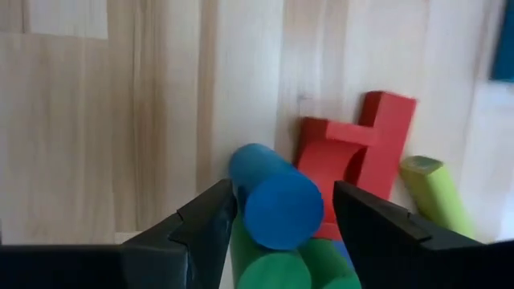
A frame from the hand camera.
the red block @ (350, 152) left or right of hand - Right
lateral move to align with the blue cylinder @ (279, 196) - Left 4 mm
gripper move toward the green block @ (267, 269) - Left 8 mm; down 19 mm; back 24 mm
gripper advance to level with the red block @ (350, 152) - 40 mm
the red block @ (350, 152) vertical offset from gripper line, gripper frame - Up 1 mm
